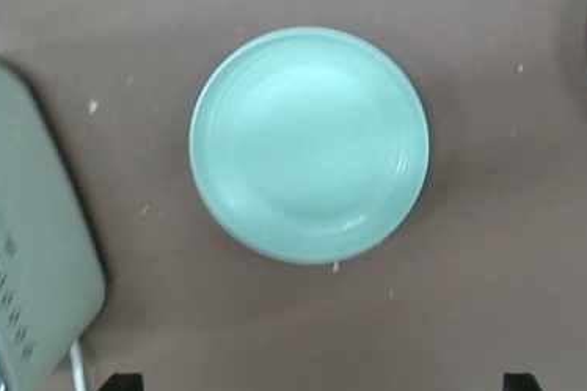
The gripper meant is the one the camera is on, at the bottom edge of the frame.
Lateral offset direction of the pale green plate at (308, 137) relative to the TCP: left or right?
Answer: I'm going with left.
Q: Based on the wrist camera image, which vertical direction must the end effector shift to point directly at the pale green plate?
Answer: Camera frame says up.
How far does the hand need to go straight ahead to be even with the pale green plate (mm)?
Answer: 365 millimeters.
